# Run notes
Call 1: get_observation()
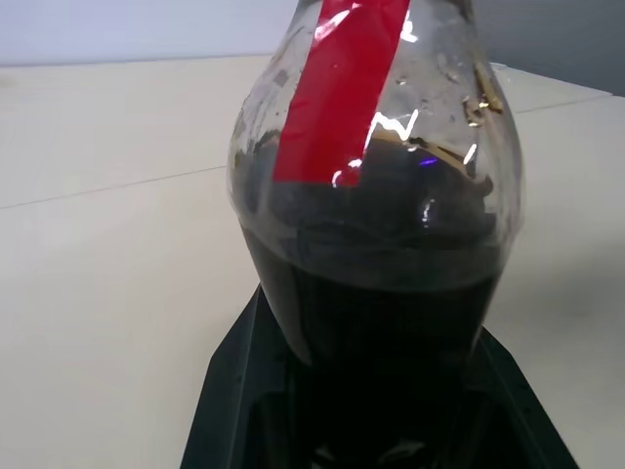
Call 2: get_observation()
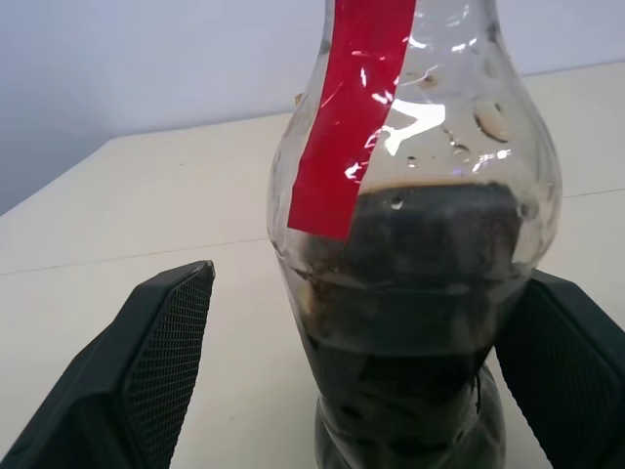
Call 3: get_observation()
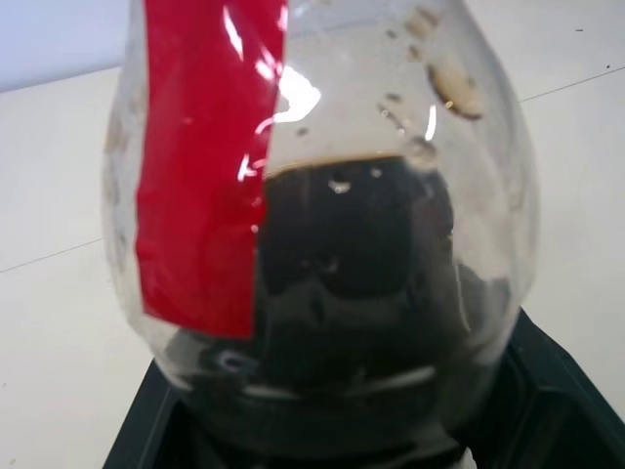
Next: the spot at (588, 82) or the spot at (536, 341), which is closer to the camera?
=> the spot at (536, 341)
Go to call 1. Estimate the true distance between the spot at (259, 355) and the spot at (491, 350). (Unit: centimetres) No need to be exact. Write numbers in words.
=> four centimetres
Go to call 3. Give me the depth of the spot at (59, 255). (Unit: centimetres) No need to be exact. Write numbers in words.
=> twenty-one centimetres
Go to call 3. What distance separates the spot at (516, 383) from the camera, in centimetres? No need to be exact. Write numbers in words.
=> seven centimetres
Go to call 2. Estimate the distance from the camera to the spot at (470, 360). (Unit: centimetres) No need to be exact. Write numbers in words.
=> seven centimetres
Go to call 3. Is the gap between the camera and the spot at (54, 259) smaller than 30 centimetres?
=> yep
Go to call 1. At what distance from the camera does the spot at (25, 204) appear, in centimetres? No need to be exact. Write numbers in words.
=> twenty-three centimetres
